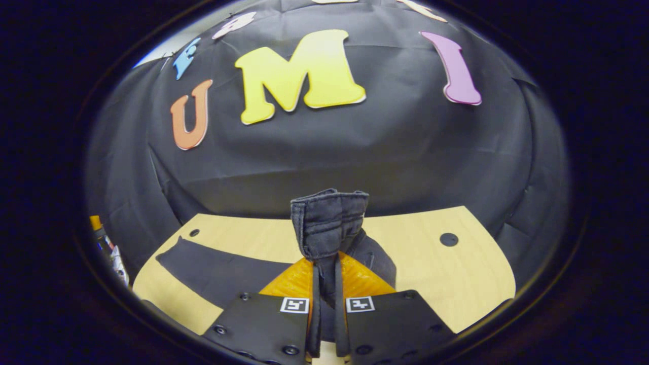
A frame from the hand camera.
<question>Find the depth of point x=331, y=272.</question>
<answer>around 10.3 cm</answer>
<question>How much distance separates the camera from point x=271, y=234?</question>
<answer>around 44.7 cm</answer>
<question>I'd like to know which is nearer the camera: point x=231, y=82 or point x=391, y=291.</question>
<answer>point x=391, y=291</answer>
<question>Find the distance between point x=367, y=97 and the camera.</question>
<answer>around 38.7 cm</answer>
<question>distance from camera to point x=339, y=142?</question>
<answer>around 46.0 cm</answer>
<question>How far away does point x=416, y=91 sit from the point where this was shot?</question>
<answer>around 34.5 cm</answer>
